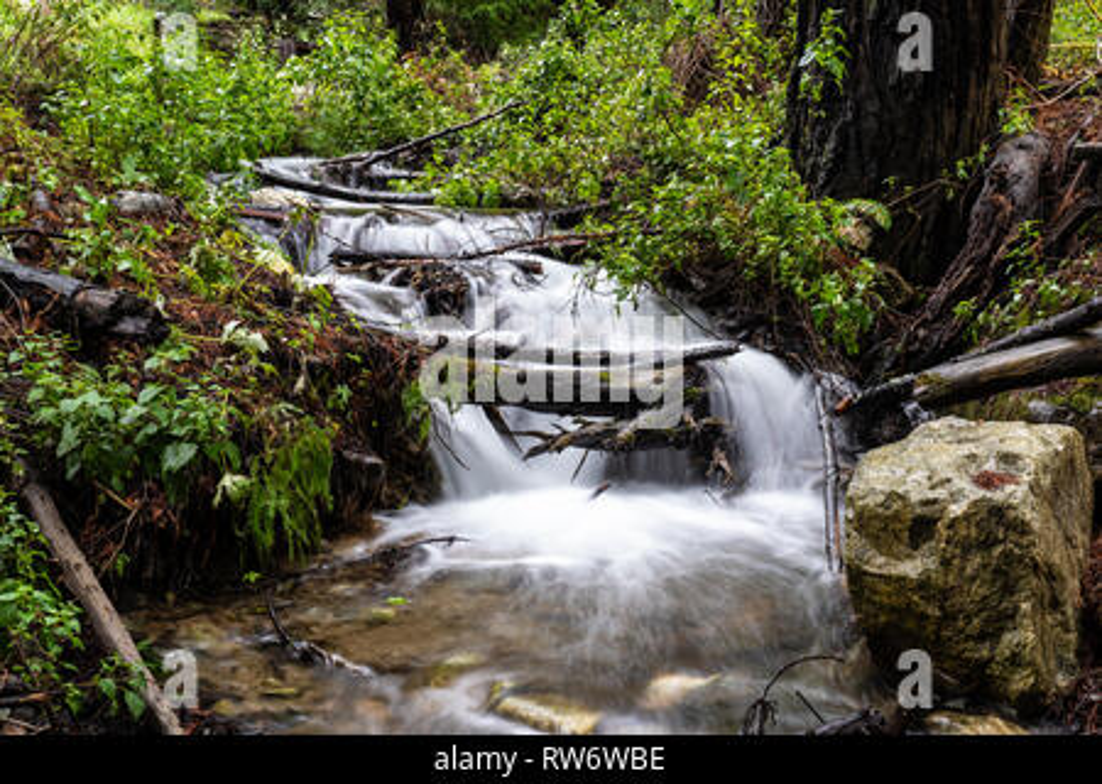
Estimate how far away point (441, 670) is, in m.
2.838
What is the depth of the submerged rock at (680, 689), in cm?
281.8
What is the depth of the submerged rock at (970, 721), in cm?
252.3
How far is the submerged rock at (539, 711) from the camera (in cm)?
263.9
